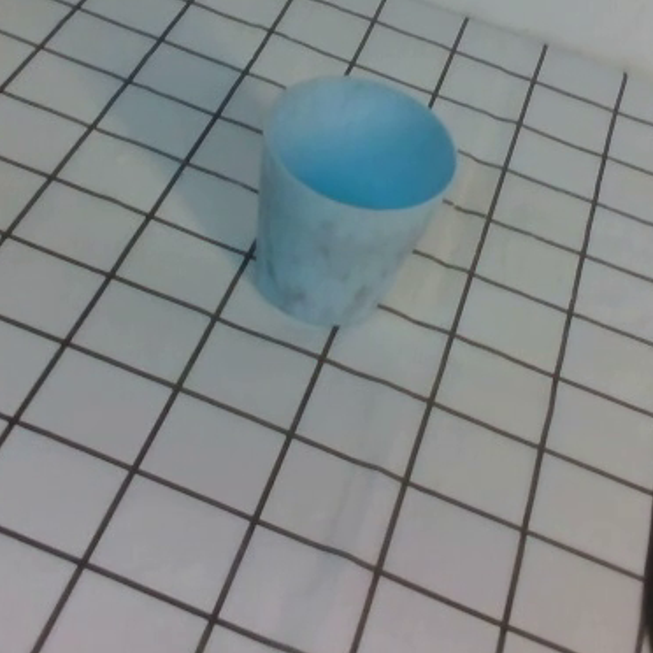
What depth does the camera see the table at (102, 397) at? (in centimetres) 41.2 centimetres or so.
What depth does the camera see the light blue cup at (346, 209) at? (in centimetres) 38.6 centimetres or so.
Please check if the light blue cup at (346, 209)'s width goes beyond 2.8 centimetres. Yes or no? yes
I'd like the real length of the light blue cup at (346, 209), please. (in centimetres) Approximately 10.5 centimetres.
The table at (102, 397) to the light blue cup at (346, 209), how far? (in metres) About 0.121 metres, straight-line.
